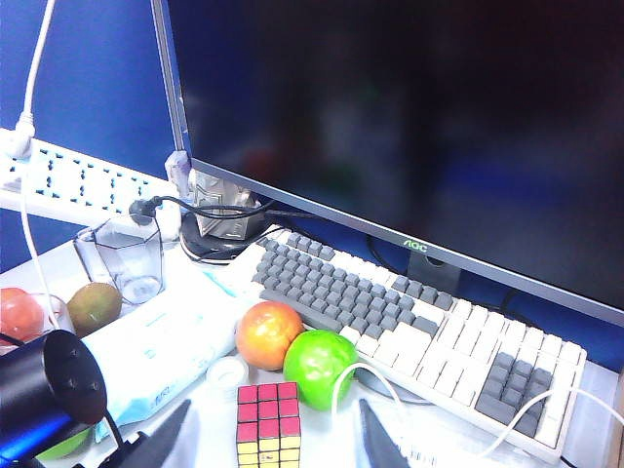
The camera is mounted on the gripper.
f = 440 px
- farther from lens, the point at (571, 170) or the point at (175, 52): The point at (175, 52).
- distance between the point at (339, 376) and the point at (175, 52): 384 mm.
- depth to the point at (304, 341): 462 mm.
